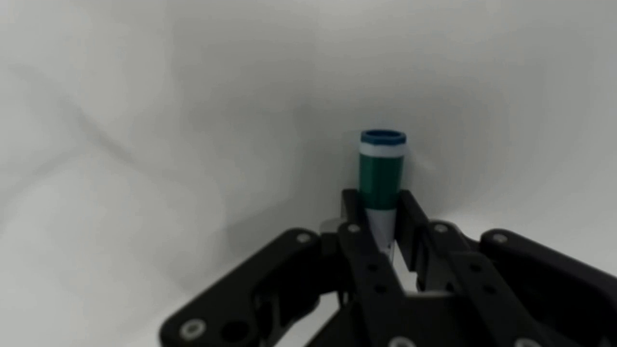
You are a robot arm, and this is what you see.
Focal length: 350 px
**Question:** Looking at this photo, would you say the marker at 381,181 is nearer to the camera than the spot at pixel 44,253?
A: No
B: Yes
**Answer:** B

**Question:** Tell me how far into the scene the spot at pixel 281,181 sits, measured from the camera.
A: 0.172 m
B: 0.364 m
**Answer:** A

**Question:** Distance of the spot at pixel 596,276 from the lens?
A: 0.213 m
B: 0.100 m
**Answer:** B

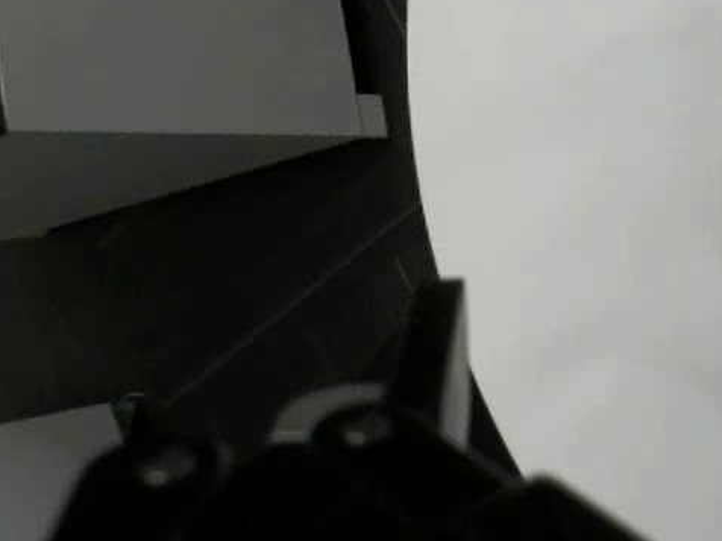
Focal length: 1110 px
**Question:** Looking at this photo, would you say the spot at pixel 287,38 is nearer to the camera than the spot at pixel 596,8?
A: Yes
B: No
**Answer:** B

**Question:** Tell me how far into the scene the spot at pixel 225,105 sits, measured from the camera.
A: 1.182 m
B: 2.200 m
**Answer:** A

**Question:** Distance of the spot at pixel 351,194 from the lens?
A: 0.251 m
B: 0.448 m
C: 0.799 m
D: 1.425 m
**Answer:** D

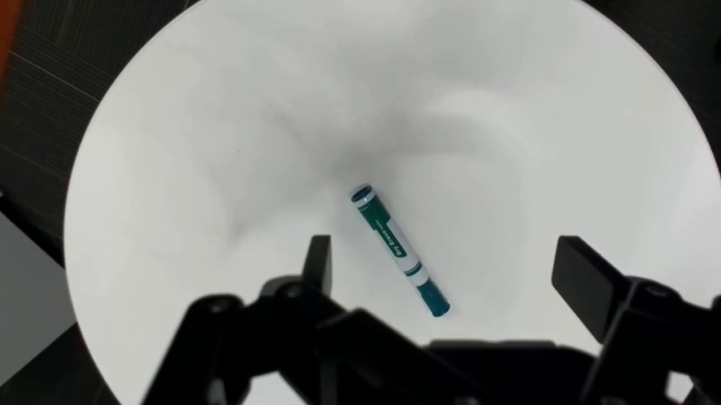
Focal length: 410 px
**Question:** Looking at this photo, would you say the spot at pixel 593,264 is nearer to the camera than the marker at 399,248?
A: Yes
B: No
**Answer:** A

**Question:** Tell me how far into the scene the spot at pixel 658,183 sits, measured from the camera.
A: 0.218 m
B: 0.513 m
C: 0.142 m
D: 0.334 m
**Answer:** D

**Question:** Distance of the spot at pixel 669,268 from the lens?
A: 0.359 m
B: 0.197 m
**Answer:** A

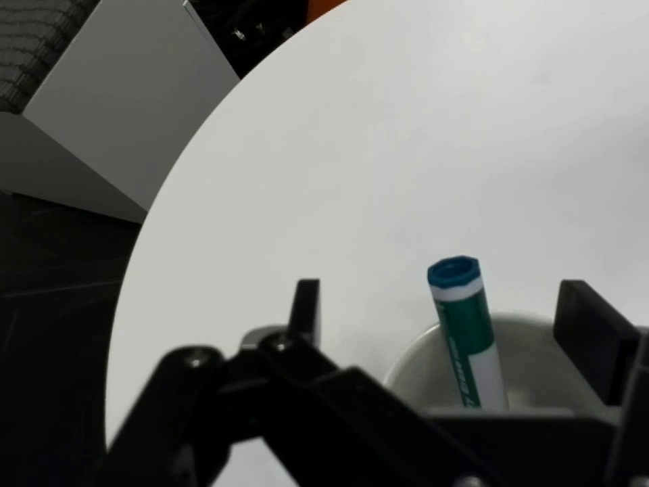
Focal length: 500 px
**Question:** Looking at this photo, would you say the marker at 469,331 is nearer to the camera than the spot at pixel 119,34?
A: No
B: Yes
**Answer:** B

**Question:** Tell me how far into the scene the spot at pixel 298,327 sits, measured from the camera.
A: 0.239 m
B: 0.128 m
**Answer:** B

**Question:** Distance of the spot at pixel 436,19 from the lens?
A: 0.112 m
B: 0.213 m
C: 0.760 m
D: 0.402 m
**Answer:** D

